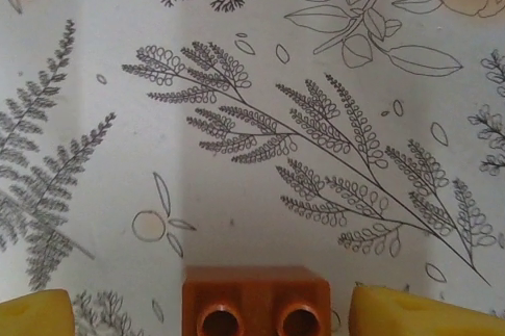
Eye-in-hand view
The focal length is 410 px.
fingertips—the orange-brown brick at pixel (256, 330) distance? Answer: 14 mm
